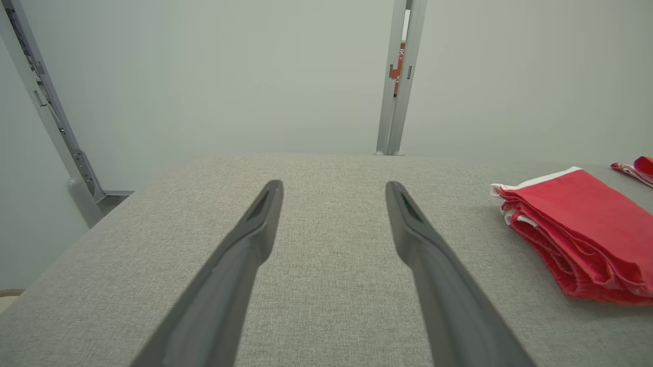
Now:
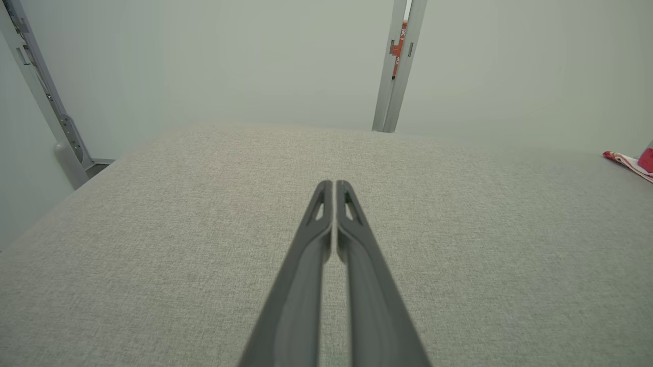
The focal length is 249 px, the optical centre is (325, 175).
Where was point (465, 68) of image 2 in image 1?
[464, 87]
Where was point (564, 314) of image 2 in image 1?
[583, 343]
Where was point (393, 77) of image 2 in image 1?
[393, 100]
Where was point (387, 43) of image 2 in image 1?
[386, 67]
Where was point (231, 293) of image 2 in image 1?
[244, 336]
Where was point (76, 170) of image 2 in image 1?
[89, 204]
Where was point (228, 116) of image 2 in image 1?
[235, 145]
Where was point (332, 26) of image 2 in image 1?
[332, 55]
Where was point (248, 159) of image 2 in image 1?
[256, 192]
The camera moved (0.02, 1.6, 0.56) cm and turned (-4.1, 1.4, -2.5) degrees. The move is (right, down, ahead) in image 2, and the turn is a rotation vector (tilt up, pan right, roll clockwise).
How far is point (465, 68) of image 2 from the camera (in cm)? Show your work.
Match in image 1: (464, 87)
Lens distortion: small
With the camera's turn undone = (464, 87) rotated by (4.1, -1.4, 2.5) degrees = (464, 74)
Shift in y = 74 - 68 = 6 px, too small to triangulate
Estimated depth ~ 68.2 cm
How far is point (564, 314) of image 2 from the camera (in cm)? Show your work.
Match in image 1: (583, 343)
Lens distortion: too large to triangulate
Estimated depth ~ 18.9 cm
